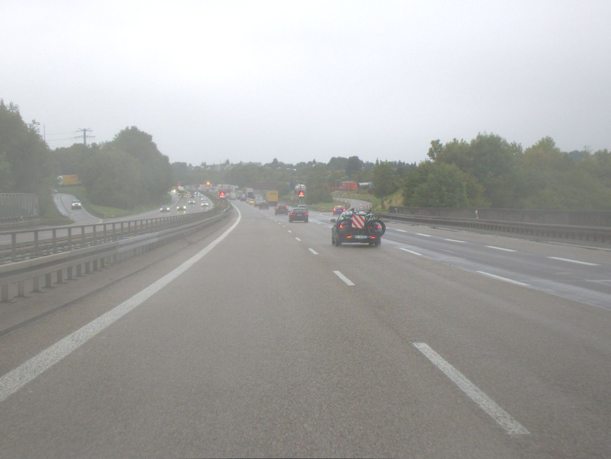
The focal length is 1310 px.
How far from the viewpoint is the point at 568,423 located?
9.76 m

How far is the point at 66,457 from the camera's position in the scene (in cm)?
823

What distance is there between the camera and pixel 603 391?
37.8 ft

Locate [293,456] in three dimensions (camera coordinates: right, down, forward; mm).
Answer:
(-75, 1447, 8417)

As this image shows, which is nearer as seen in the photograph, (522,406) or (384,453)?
(384,453)

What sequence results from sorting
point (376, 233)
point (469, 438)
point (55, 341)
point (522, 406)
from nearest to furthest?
point (469, 438) → point (522, 406) → point (55, 341) → point (376, 233)

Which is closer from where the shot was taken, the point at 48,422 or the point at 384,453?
the point at 384,453

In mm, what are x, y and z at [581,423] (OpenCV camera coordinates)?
(2064, 1442, 9837)

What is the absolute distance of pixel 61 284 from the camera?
2413cm

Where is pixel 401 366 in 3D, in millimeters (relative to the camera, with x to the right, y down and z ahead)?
(980, 1387, 13395)

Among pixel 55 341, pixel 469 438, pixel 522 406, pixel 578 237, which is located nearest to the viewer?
pixel 469 438

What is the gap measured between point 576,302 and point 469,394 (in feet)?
39.2

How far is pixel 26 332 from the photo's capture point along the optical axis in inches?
636

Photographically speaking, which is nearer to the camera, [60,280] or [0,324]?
[0,324]

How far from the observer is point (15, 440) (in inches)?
353

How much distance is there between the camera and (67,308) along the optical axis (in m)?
20.2

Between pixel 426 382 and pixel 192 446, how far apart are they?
374cm

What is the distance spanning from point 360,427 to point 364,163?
41.1m

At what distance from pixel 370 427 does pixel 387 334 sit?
7391mm

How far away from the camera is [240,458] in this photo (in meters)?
8.25

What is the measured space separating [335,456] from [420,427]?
53.0 inches

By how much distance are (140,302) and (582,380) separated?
459 inches

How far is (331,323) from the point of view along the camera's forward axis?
720 inches
